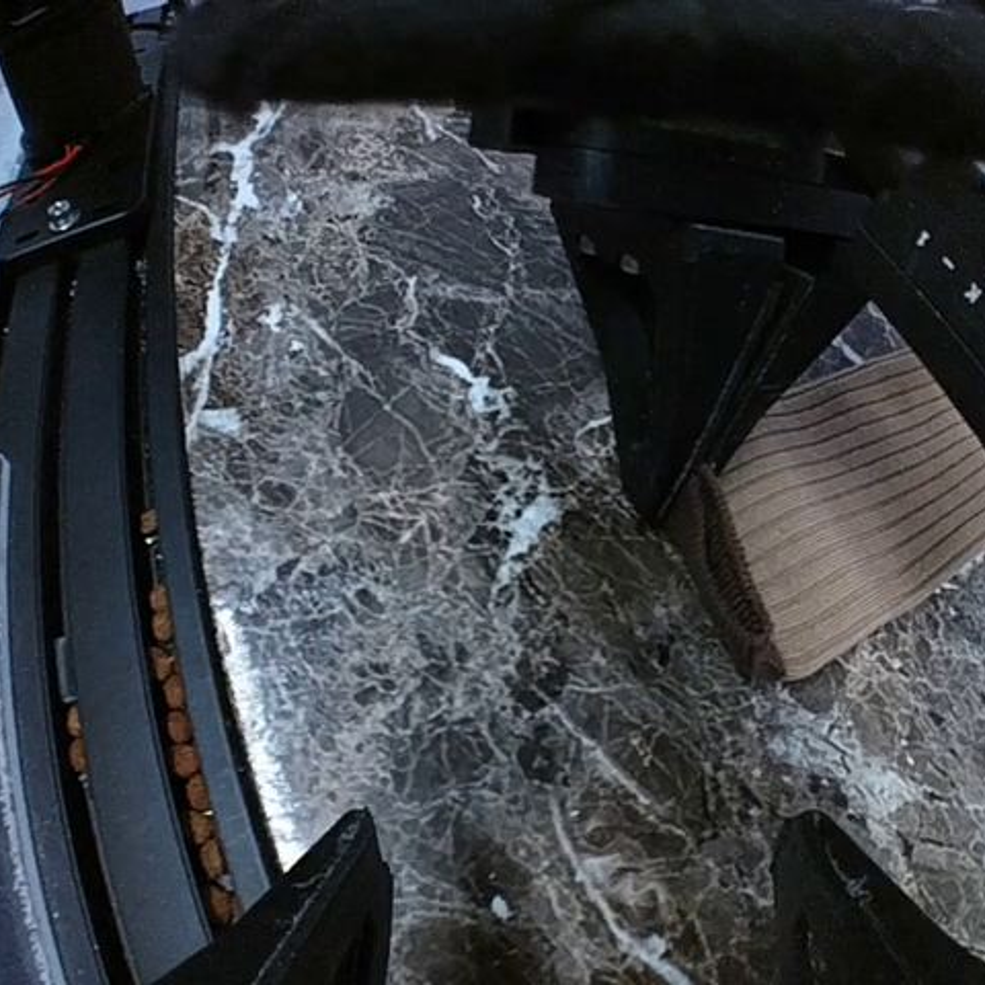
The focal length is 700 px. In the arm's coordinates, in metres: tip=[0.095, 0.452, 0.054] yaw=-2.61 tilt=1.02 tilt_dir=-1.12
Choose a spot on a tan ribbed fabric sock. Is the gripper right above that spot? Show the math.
Tan ribbed fabric sock: pixel (860, 493)
Spot straight below the gripper: (562, 865)
Gap right in the picture ≈ 0.081 m
Gap up in the picture ≈ 0.092 m
Picture right, in the arm's axes = (cos(yaw), sin(yaw)) = (cos(-2.61), sin(-2.61)) = (-0.862, -0.507)
Picture up, in the arm's axes = (-sin(yaw), cos(yaw)) = (0.507, -0.862)
Move = gap right × picture right + gap up × picture up = 0.081 × (-0.862, -0.507) + 0.092 × (0.507, -0.862) = (-0.023, -0.120) m
Goal = tip + move = (0.095, 0.452) + (-0.023, -0.120) = (0.072, 0.332) m
Length of the move = √((-0.023)² + (-0.120)²) = 0.122 m
Lined up (within 0.02 m)? 0.122 ≥ 0.02, so no
